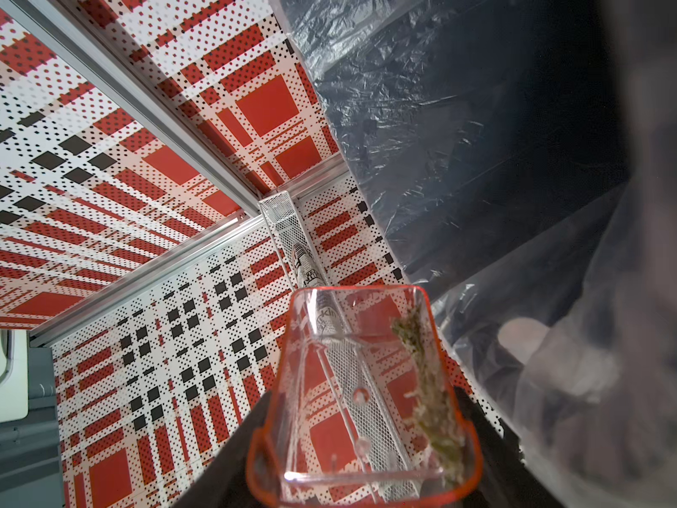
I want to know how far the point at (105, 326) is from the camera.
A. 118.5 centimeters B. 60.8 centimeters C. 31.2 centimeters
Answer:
B
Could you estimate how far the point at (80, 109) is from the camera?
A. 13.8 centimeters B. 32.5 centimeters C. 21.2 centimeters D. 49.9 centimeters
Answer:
B
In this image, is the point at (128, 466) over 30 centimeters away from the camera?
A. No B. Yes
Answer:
B
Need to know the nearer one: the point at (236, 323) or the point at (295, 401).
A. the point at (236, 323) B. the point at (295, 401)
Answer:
B
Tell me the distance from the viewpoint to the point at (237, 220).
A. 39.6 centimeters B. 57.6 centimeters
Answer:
B
